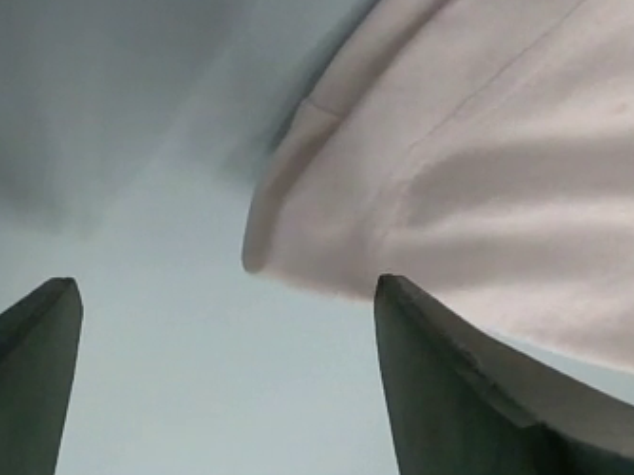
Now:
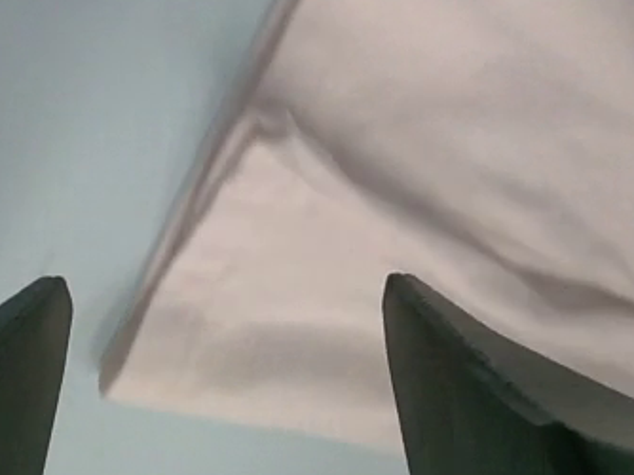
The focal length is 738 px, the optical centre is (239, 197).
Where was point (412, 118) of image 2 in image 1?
out of view
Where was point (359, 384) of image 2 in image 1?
out of view
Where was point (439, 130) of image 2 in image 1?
out of view
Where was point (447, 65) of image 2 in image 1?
out of view
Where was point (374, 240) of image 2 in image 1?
out of view
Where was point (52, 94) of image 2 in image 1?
out of view
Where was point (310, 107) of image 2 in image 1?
out of view
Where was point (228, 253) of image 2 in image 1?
out of view
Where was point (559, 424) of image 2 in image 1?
on the gripper
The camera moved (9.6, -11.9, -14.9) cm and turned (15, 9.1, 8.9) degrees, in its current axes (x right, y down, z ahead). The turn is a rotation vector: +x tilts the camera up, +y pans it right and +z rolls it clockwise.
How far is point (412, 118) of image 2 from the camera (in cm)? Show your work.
Match in image 1: out of view, so can't triangulate
Estimated depth ~ 26.9 cm
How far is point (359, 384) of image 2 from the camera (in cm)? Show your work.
Match in image 1: out of view, so can't triangulate
Estimated depth ~ 31.6 cm
